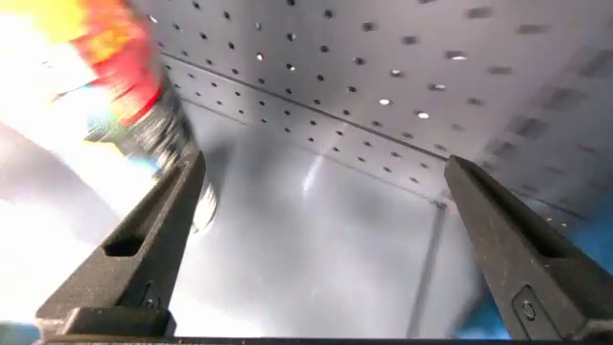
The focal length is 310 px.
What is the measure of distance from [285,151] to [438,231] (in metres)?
0.162

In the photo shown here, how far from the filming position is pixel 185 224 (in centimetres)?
10.0

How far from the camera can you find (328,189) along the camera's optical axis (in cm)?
30.1

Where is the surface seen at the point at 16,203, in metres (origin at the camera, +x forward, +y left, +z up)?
(0.272, 0.250, -0.027)

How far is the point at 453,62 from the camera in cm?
17.8

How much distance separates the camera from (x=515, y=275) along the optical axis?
8.1 centimetres

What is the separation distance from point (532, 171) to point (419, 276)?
119 millimetres

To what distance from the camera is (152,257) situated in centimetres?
7.8

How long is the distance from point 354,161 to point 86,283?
9.94 inches

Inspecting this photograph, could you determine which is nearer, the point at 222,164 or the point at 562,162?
the point at 562,162

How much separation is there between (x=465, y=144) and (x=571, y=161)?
0.201 ft

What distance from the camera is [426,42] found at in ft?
0.578

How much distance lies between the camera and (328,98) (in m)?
0.248

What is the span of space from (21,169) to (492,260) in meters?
0.365

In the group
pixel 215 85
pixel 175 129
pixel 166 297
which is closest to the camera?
pixel 166 297

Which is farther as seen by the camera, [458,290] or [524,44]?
[458,290]

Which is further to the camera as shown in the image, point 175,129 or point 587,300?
point 175,129

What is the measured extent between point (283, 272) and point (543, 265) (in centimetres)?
21.1

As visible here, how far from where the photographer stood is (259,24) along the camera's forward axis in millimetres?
222

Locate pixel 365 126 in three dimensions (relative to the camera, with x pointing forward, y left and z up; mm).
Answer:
(254, -49, 37)

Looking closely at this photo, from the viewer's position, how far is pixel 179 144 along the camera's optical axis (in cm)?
23.1

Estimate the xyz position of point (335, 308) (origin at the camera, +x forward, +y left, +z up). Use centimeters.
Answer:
(24.8, -2.5, -10.8)

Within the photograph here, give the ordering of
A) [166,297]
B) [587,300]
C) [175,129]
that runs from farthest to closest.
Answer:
[175,129]
[166,297]
[587,300]
